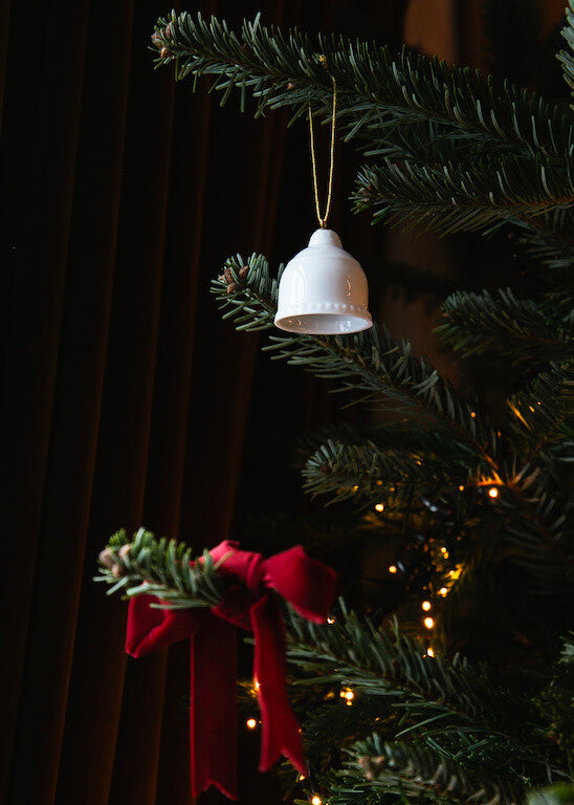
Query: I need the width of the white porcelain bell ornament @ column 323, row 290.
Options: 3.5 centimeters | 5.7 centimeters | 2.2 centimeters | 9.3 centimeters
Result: 5.7 centimeters
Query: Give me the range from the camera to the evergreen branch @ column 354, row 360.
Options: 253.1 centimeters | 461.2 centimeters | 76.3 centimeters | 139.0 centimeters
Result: 76.3 centimeters
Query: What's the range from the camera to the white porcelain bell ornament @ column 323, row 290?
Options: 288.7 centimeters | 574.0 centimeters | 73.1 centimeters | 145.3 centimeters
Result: 73.1 centimeters
